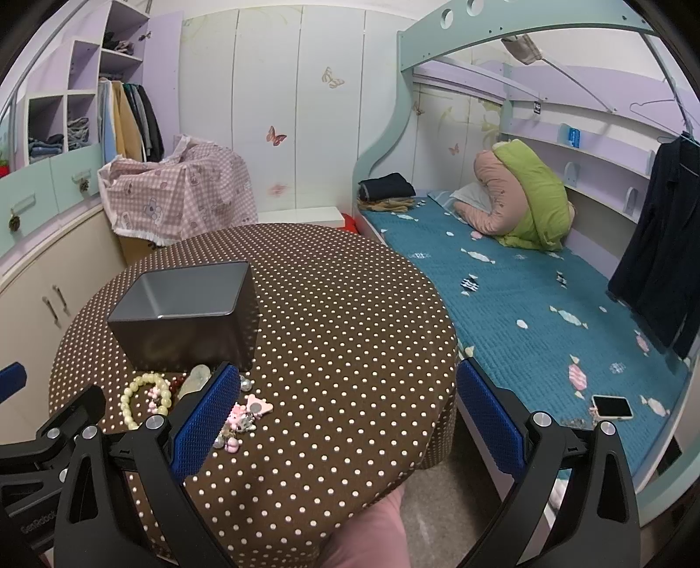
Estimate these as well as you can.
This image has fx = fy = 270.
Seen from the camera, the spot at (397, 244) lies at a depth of 118 centimetres.
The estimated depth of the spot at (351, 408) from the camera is 21 centimetres.
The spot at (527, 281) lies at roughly 94 centimetres from the camera.
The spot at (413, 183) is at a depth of 177 centimetres.
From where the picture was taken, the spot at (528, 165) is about 111 centimetres away.
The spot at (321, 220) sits 155 centimetres from the camera.
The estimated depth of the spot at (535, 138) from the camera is 123 centimetres.
